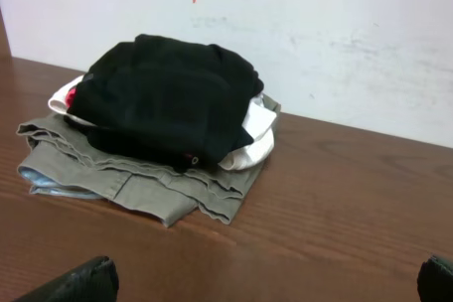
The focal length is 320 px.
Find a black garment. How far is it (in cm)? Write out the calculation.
Pixel: (167, 89)
Endpoints: (85, 76), (245, 111)
Span in the image = sqrt((245 - 85)^2 + (111 - 76)^2) = 164 px
Physical span ≈ 18.3 cm
Distance = focal length * physical span / span in the image = 320 * 18.3 / 164 = 35.7 cm
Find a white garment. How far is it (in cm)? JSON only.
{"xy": [249, 155], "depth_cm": 38.1}
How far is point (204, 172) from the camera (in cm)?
34.8
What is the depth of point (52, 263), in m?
0.265
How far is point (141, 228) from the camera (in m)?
0.314
